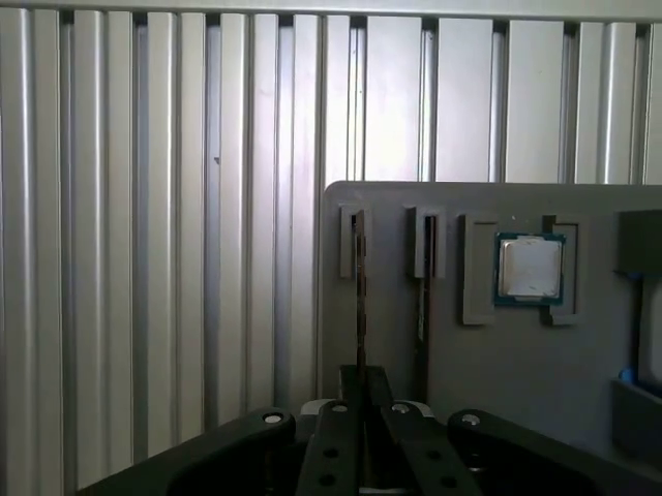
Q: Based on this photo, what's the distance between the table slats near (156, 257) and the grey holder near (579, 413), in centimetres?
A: Approx. 25.1cm
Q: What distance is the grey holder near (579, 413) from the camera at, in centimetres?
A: Approx. 22.5cm
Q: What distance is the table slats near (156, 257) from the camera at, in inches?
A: Approx. 8.9in
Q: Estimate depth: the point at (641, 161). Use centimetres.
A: Approx. 22.6cm
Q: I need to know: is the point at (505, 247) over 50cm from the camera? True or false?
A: False
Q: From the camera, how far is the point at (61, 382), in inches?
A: Approx. 9.0in
